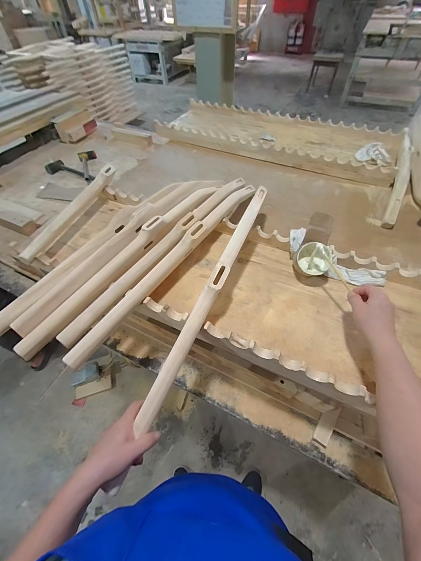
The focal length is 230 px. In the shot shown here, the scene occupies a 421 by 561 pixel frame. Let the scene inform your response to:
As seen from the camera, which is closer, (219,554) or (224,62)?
(219,554)

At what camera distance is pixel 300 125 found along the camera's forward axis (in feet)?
3.649

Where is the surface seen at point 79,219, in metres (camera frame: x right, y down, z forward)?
(-0.452, -0.212, 0.803)

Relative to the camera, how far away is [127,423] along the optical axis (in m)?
0.385

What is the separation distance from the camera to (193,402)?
127.7cm

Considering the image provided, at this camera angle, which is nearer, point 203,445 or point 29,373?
point 203,445

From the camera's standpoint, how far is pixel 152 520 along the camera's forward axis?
239 millimetres

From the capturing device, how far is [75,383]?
128.1 cm

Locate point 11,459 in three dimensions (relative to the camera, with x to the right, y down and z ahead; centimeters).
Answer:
(-96.4, 86.8, 112.9)

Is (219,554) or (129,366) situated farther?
(129,366)

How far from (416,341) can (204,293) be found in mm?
456

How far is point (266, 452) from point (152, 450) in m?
0.569

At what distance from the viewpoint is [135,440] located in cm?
37.4

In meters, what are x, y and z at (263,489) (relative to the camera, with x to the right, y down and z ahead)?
(0.241, 0.954, 1.062)

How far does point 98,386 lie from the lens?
4.347 feet

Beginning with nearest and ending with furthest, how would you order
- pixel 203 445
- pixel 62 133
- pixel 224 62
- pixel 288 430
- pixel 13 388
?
pixel 288 430 → pixel 203 445 → pixel 13 388 → pixel 62 133 → pixel 224 62

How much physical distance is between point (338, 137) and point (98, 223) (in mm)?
1099

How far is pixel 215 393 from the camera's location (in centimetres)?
62.5

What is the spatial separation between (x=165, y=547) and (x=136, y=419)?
202mm

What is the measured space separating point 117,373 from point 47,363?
0.427 meters

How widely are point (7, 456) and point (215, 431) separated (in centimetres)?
101.8

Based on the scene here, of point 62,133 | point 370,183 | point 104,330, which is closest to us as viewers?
point 104,330

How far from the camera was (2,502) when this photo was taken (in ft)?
3.414
